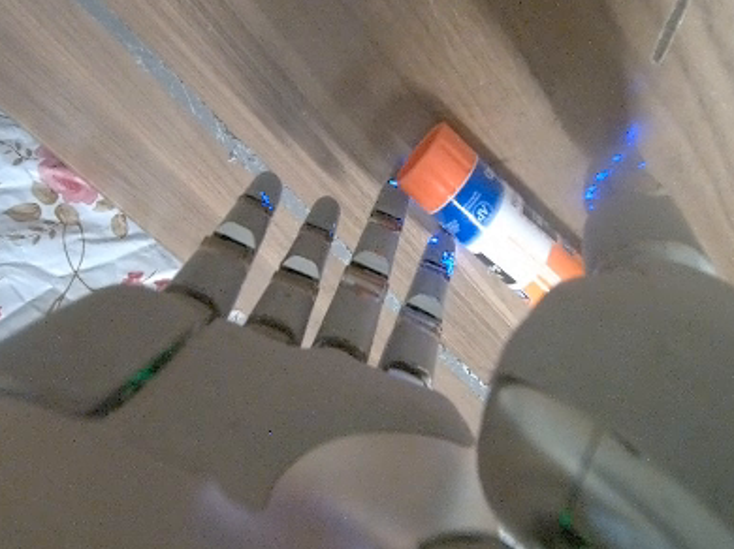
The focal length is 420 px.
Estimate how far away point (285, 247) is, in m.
0.296
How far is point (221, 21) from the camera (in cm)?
17.2
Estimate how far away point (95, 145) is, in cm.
32.9
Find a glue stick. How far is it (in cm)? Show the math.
Location: (448, 179)
Endpoints: (465, 245), (516, 192)
Size in pixels = √((516 − 465)² + (245 − 192)²) = 74 px
Actual size ≈ 2.5 cm
Depth = focal length × actual size / size in pixels = 420 × 2.5 / 74 = 14.2 cm
